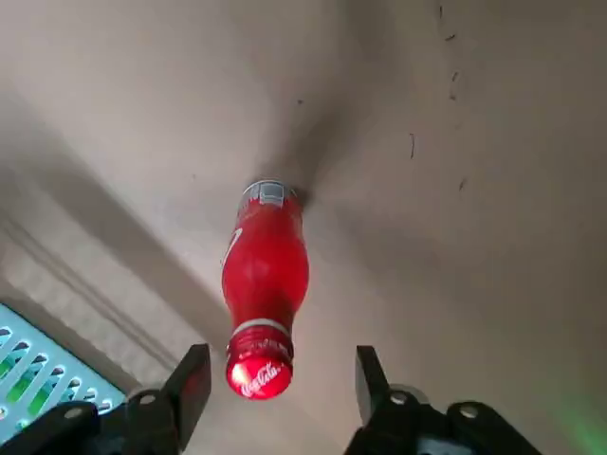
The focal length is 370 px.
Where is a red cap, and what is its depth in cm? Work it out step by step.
Location: (259, 375)
Opposite edges: (259, 325), (259, 399)
Size in pixels = 399 − 325 = 74 px
Real size ≈ 3.0 cm
Depth = focal length × real size ÷ size in pixels = 370 × 3.0 ÷ 74 = 15.0 cm
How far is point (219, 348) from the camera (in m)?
0.378
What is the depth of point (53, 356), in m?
0.345
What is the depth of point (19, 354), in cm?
33.2
